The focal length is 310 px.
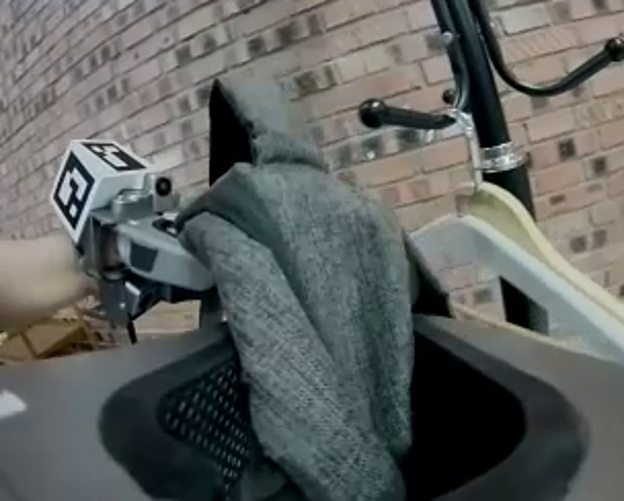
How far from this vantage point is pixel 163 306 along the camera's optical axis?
1019 mm

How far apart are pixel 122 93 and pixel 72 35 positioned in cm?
32.4

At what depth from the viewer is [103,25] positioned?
26.80 inches

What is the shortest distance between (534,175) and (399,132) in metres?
0.324

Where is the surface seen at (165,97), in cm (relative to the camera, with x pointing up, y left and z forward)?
(38.2, 40.0, 71.9)

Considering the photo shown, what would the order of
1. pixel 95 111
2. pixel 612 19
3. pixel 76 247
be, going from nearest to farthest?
pixel 76 247, pixel 612 19, pixel 95 111

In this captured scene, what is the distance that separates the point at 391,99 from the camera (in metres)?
0.583

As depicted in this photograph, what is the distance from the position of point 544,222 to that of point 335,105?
0.558m

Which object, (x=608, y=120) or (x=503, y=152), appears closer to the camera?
(x=503, y=152)

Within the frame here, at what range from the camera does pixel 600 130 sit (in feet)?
1.576

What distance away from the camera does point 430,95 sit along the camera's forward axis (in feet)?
1.828

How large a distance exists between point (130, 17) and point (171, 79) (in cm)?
24.8

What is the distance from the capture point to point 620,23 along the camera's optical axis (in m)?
0.360

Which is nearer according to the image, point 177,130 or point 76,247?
point 76,247

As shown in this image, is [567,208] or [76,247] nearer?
[76,247]

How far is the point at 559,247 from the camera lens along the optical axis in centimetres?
61.6

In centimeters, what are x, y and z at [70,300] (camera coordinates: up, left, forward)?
(-5.8, 22.9, 27.0)

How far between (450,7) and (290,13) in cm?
50.3

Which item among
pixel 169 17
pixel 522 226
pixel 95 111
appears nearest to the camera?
pixel 522 226

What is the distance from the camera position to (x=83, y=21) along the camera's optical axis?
0.692 metres

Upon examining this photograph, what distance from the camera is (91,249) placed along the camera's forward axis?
0.769ft

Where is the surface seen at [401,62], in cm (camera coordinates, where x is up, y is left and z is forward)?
(38.5, -18.3, 54.3)

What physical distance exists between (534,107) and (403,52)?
314 millimetres
